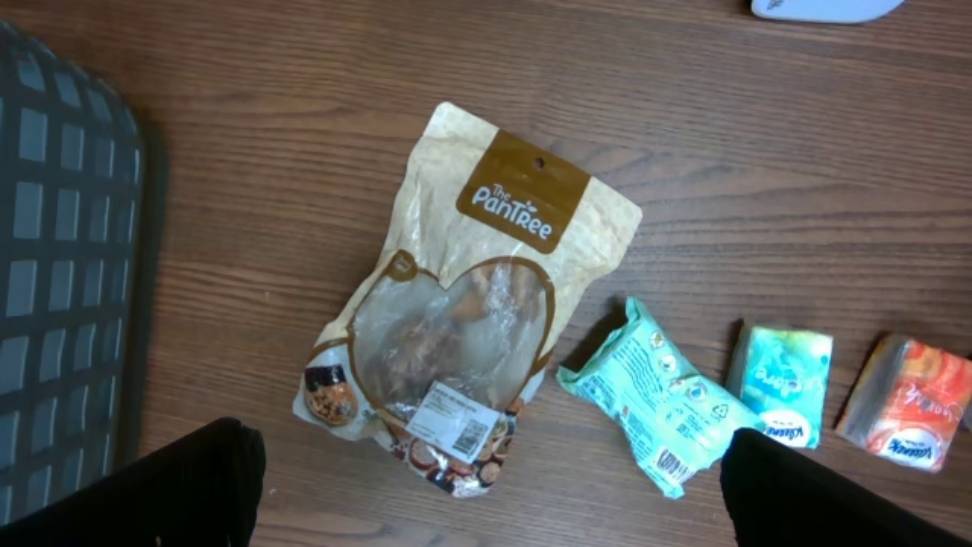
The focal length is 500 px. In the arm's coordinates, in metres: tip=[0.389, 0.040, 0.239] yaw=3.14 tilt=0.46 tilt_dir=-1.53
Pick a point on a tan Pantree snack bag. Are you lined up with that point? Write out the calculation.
Tan Pantree snack bag: at (511, 230)
Where the gripper would land: (493, 329)
Gap right in the picture: about 0.010 m
Gap up in the picture: about 0.062 m
Picture right, in the arm's axes = (cos(yaw), sin(yaw)) = (cos(3.14), sin(3.14)) = (-1.000, 0.002)
Picture up, in the arm's axes = (-sin(yaw), cos(yaw)) = (-0.002, -1.000)
Move = gap right * picture right + gap up * picture up = 0.010 * (-1.000, 0.002) + 0.062 * (-0.002, -1.000) = (-0.010, -0.062) m
Goal = tip + move = (0.389, 0.040) + (-0.010, -0.062) = (0.379, -0.022) m
Length of the move = sqrt((-0.010)^2 + (-0.062)^2) = 0.063 m
Lined up (within 0.02 m)? 0.063 >= 0.02, so no
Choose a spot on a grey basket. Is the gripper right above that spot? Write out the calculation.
Grey basket: at (72, 145)
Where the gripper would land: (493, 329)
Gap right in the picture: about -0.214 m
Gap up in the picture: about 0.099 m
Picture right, in the arm's axes = (cos(yaw), sin(yaw)) = (cos(3.14), sin(3.14)) = (-1.000, 0.002)
Picture up, in the arm's axes = (-sin(yaw), cos(yaw)) = (-0.002, -1.000)
Move = gap right * picture right + gap up * picture up = -0.214 * (-1.000, 0.002) + 0.099 * (-0.002, -1.000) = (0.214, -0.099) m
Goal = tip + move = (0.389, 0.040) + (0.214, -0.099) = (0.603, -0.059) m
Length of the move = sqrt(0.214^2 + (-0.099)^2) = 0.236 m
Lined up (within 0.02 m)? 0.236 >= 0.02, so no
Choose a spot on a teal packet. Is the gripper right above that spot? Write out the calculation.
Teal packet: at (679, 417)
Where the gripper would land: (493, 329)
Gap right in the picture: about 0.119 m
Gap up in the picture: about -0.055 m
Picture right, in the arm's axes = (cos(yaw), sin(yaw)) = (cos(3.14), sin(3.14)) = (-1.000, 0.002)
Picture up, in the arm's axes = (-sin(yaw), cos(yaw)) = (-0.002, -1.000)
Move = gap right * picture right + gap up * picture up = 0.119 * (-1.000, 0.002) + (-0.055) * (-0.002, -1.000) = (-0.119, 0.055) m
Goal = tip + move = (0.389, 0.040) + (-0.119, 0.055) = (0.270, 0.095) m
Length of the move = sqrt((-0.119)^2 + 0.055^2) = 0.131 m
Lined up (within 0.02 m)? 0.131 >= 0.02, so no
